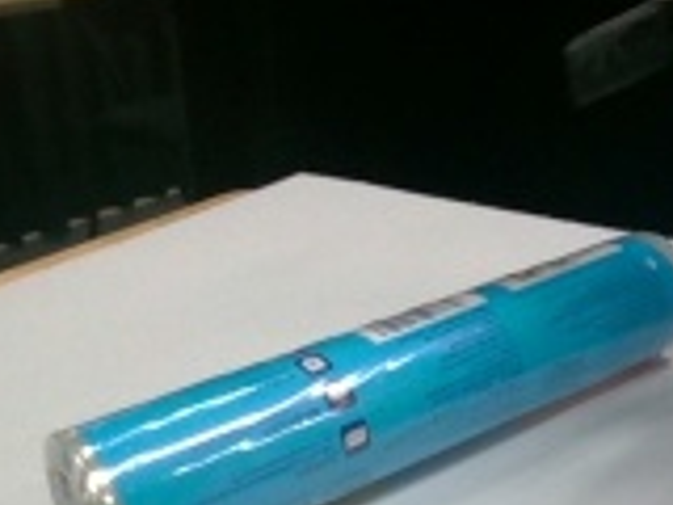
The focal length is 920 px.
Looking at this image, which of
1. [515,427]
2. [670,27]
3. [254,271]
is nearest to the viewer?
[670,27]

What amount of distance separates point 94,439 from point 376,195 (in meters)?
0.480

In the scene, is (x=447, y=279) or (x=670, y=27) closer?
(x=670, y=27)

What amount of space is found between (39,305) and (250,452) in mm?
300

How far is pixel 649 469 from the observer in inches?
14.66

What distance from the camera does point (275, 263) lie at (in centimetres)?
61.2

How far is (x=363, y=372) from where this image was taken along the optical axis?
33.9cm

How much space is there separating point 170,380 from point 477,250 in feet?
0.817

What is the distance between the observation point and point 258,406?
31.5 cm

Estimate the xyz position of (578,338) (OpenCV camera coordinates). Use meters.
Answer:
(0.102, 0.037, 0.395)

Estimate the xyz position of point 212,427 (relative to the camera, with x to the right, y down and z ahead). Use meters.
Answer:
(-0.042, 0.059, 0.305)

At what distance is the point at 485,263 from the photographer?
59.6 centimetres

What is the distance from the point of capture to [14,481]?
0.374 metres

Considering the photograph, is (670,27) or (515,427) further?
(515,427)

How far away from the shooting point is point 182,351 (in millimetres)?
488

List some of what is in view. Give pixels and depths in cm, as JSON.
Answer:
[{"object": "tube", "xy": [389, 401], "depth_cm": 34.0}]

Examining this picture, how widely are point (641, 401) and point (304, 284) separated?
0.732 feet

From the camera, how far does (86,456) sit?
285 millimetres
